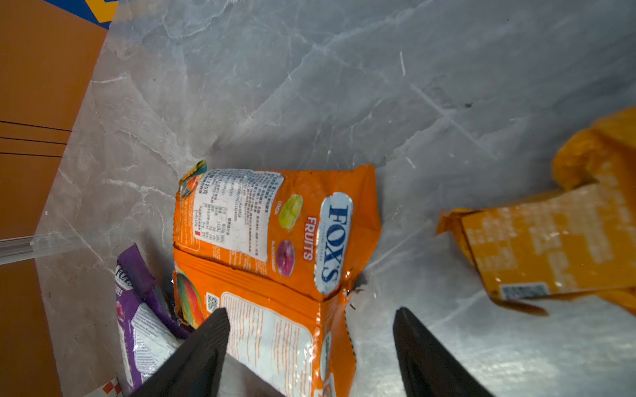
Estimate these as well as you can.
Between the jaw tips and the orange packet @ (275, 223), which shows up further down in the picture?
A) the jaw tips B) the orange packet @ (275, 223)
A
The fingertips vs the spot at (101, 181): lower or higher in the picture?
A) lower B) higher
A
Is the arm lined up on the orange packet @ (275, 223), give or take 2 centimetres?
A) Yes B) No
B
